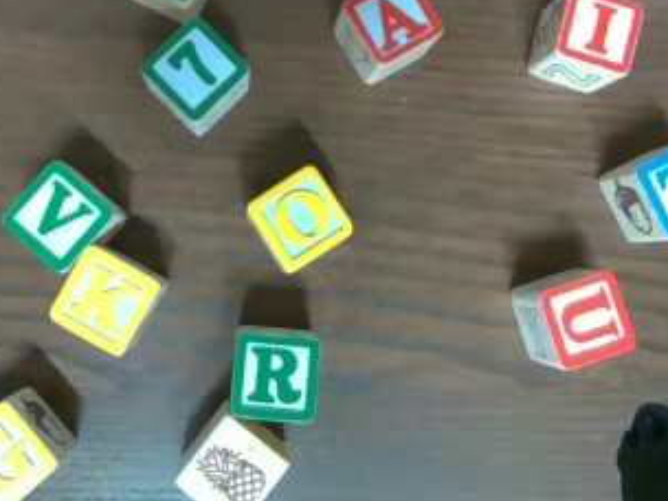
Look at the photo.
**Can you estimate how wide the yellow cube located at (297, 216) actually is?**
Somewhere near 1.2 in.

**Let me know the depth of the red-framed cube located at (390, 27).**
That's 10.6 in.

